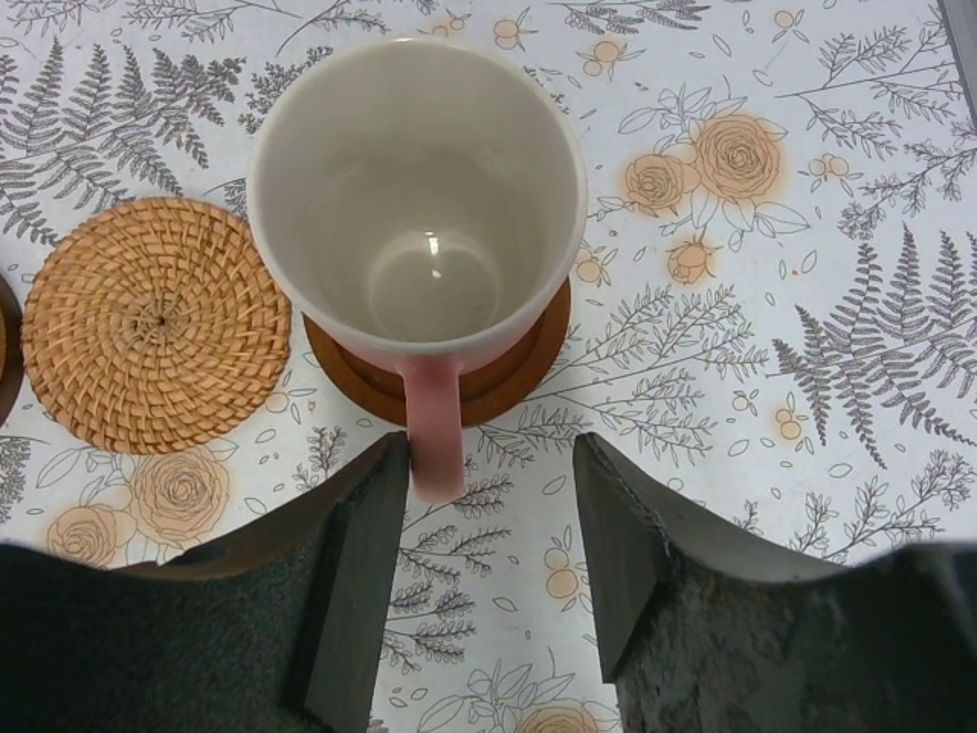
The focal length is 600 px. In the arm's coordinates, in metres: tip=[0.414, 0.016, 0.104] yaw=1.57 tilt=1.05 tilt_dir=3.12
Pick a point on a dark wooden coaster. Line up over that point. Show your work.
Dark wooden coaster: at (527, 374)
Spot straight below the gripper: (482, 460)
Gap right in the image ≈ 0.018 m
Gap up in the image ≈ 0.034 m
Image right, in the arm's axes = (cos(yaw), sin(yaw)) = (cos(1.57), sin(1.57)) = (0.001, 1.000)
Image up, in the arm's axes = (-sin(yaw), cos(yaw)) = (-1.000, 0.001)
Move = gap right × image right + gap up × image up = 0.018 × (0.001, 1.000) + 0.034 × (-1.000, 0.001) = (-0.034, 0.018) m
New position = tip + move = (0.414, 0.016) + (-0.034, 0.018) = (0.380, 0.034) m
Distance to move = √((-0.034)² + 0.018²) = 0.038 m
Lined up already (within 0.02 m)? 0.038 ≥ 0.02, so no
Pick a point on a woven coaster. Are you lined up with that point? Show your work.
Woven coaster: at (154, 324)
Spot straight below the gripper: (482, 460)
Gap right in the image ≈ -0.134 m
Gap up in the image ≈ 0.054 m
Image right, in the arm's axes = (cos(yaw), sin(yaw)) = (cos(1.57), sin(1.57)) = (0.001, 1.000)
Image up, in the arm's axes = (-sin(yaw), cos(yaw)) = (-1.000, 0.001)
Move = gap right × image right + gap up × image up = -0.134 × (0.001, 1.000) + 0.054 × (-1.000, 0.001) = (-0.054, -0.134) m
New position = tip + move = (0.414, 0.016) + (-0.054, -0.134) = (0.360, -0.118) m
Distance to move = √((-0.054)² + (-0.134)²) = 0.144 m
Lined up (within 0.02 m)? 0.144 ≥ 0.02, so no
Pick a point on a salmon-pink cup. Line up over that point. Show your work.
Salmon-pink cup: at (415, 214)
Spot straight below the gripper: (482, 460)
Gap right in the image ≈ -0.025 m
Gap up in the image ≈ 0.085 m
Image right, in the arm's axes = (cos(yaw), sin(yaw)) = (cos(1.57), sin(1.57)) = (0.001, 1.000)
Image up, in the arm's axes = (-sin(yaw), cos(yaw)) = (-1.000, 0.001)
Move = gap right × image right + gap up × image up = -0.025 × (0.001, 1.000) + 0.085 × (-1.000, 0.001) = (-0.085, -0.025) m
New position = tip + move = (0.414, 0.016) + (-0.085, -0.025) = (0.329, -0.009) m
Distance to move = √((-0.085)² + (-0.025)²) = 0.089 m
Lined up already (within 0.02 m)? 0.089 ≥ 0.02, so no
